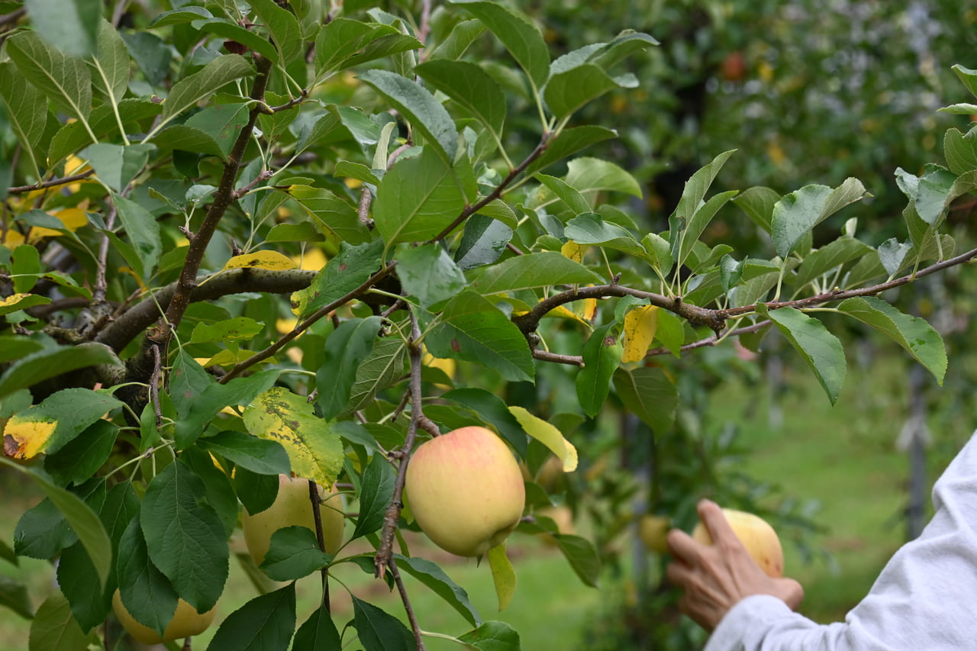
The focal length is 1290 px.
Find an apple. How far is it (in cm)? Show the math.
Pixel: (465, 490)
Edge pixels: (452, 431), (481, 554)
Apparent span = √((481 − 452)² + (554 − 431)²) = 126 px
Physical span ≈ 8.3 cm
Distance = focal length × physical span / apparent span = 1290 × 8.3 / 126 = 85.0 cm
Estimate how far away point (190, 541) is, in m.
0.82
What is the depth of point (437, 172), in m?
0.77
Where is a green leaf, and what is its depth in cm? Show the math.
Pixel: (185, 536)
Edge pixels: (163, 469), (206, 610)
Apparent span = √((206 − 163)² + (610 − 469)²) = 147 px
Physical span ≈ 9.4 cm
Distance = focal length × physical span / apparent span = 1290 × 9.4 / 147 = 82.5 cm
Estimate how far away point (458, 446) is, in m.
0.85
